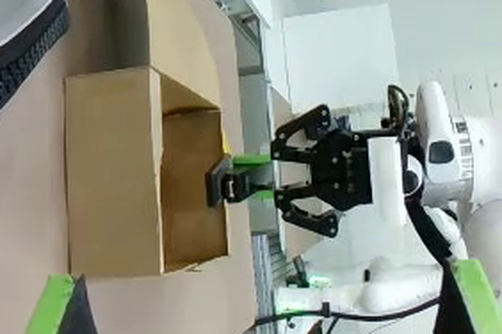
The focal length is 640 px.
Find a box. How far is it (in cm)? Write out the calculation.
Pixel: (143, 135)
Endpoints: (139, 68), (150, 274)
Apparent size = √((150 - 139)² + (274 - 68)²) = 206 px
Real size ≈ 17.7 cm
Distance = focal length · real size / apparent size = 640 · 17.7 / 206 = 55.0 cm
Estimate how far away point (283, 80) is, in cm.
236.2
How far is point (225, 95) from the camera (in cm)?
113.9
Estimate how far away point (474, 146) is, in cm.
56.4
